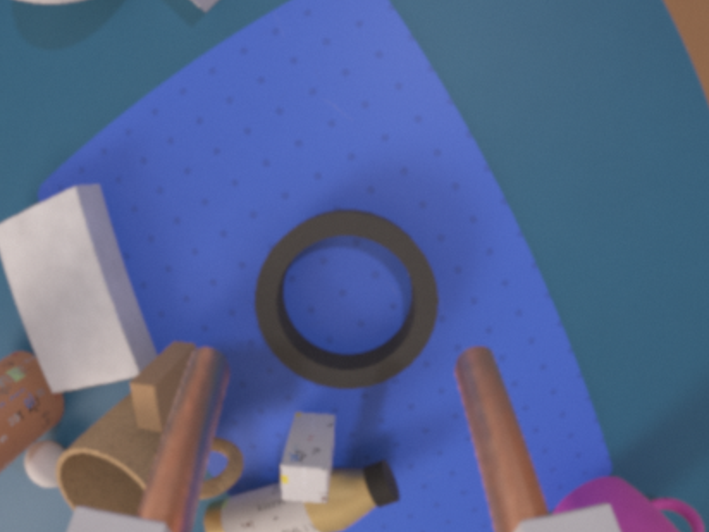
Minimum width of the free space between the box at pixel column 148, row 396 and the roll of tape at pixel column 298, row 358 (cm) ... 5.3 cm
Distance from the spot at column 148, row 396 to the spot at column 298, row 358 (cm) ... 8.6 cm
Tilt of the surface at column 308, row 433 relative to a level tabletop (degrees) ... 90°
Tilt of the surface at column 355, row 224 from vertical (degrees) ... 89°
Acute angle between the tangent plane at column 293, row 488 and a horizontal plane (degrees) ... 0°
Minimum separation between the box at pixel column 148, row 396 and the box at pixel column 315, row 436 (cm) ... 6.7 cm
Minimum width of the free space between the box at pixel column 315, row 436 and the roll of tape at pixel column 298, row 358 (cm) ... 3.1 cm
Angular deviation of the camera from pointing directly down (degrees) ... 11°
